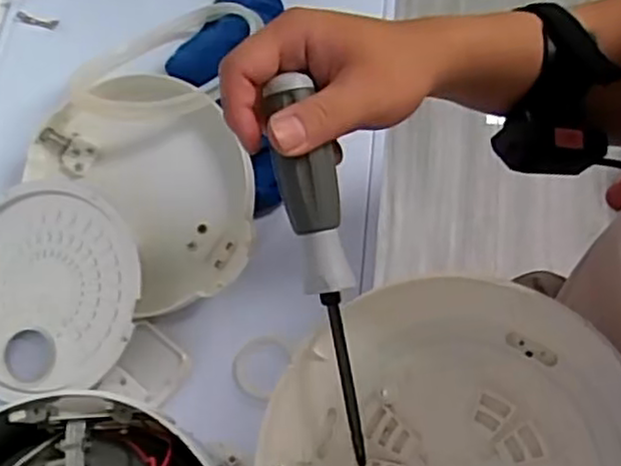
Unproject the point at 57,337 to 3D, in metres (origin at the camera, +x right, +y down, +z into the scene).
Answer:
(-0.213, 0.088, 0.594)

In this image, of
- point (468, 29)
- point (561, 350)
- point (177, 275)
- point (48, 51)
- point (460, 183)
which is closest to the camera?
point (561, 350)

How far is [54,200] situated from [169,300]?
13.7cm

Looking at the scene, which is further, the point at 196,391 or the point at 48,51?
the point at 48,51

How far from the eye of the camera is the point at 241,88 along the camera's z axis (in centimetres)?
36.3

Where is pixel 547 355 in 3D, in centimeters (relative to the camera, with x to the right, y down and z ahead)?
(12.3, 6.3, 36.2)

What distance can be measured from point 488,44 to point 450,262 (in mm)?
1380

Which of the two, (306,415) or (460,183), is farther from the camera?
(460,183)

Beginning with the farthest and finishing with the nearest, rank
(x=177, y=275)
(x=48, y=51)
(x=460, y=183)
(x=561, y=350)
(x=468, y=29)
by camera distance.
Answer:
1. (x=460, y=183)
2. (x=48, y=51)
3. (x=177, y=275)
4. (x=468, y=29)
5. (x=561, y=350)

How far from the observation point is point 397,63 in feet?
1.22

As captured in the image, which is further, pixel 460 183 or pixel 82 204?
pixel 460 183

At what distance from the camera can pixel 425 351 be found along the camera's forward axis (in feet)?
1.25

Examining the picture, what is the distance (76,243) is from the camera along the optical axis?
603 millimetres

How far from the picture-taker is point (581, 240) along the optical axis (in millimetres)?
1705

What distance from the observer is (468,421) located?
36.4 cm

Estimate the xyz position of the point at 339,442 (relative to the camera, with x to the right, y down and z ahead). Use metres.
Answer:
(0.016, 0.119, 0.397)

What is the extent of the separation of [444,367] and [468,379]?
0.55 inches

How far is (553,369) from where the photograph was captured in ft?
1.16

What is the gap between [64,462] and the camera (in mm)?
430

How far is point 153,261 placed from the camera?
58.4cm

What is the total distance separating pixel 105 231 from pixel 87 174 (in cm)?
7.4

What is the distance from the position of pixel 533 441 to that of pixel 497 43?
0.22 m

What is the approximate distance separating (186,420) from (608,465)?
0.37 meters
